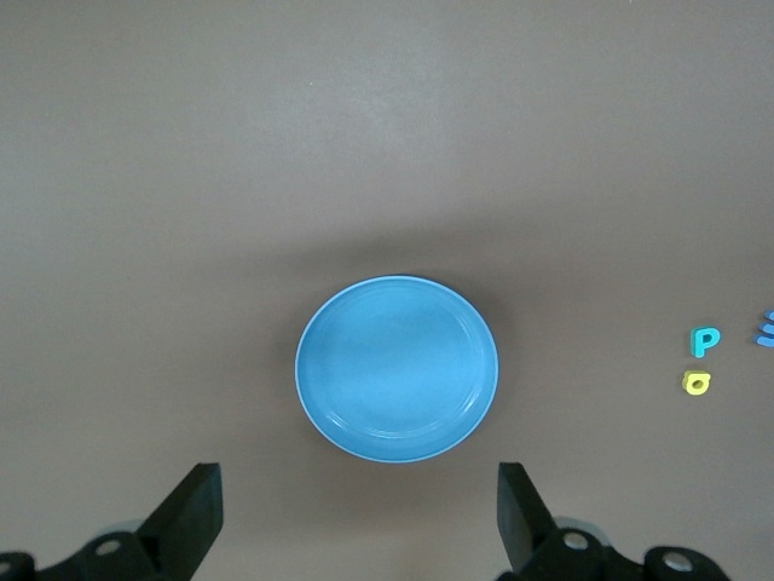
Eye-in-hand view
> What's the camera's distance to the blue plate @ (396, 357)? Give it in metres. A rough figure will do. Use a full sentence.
The camera is separated from the blue plate @ (396, 357) by 0.47 m.
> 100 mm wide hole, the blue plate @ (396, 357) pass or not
No.
